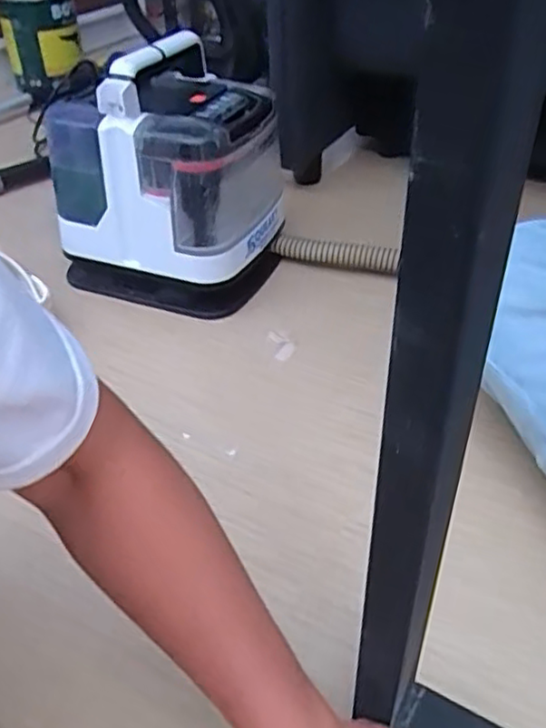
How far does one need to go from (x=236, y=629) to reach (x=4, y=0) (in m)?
1.28

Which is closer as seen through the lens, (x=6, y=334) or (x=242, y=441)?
(x=6, y=334)

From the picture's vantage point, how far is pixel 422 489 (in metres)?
0.29

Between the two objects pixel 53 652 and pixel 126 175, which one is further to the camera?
pixel 126 175

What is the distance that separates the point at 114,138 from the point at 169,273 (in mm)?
158

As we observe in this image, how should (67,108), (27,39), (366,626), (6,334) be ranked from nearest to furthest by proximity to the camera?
1. (6,334)
2. (366,626)
3. (67,108)
4. (27,39)

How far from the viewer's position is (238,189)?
0.77 metres

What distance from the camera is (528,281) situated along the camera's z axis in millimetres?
534

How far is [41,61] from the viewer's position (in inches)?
49.35

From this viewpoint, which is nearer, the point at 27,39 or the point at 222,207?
the point at 222,207

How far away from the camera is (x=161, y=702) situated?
46.8cm

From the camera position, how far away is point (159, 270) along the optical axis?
76.3cm

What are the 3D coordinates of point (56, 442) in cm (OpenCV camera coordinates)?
(-9.3, 3.4, 29.0)

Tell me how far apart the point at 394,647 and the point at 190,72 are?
67.0cm

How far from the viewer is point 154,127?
68.4cm

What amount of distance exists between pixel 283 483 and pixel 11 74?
1068 mm

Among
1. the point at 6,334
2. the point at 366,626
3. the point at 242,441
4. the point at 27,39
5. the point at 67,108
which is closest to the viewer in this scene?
the point at 6,334

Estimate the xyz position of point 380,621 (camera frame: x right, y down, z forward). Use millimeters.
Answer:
(56, 133, 347)

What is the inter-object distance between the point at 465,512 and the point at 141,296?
1.511 feet

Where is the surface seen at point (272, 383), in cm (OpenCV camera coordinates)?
(0.0, 2.0, 71.6)

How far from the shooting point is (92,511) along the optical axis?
33.4 centimetres

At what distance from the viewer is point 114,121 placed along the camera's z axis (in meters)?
0.68

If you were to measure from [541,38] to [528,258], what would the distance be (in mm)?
304
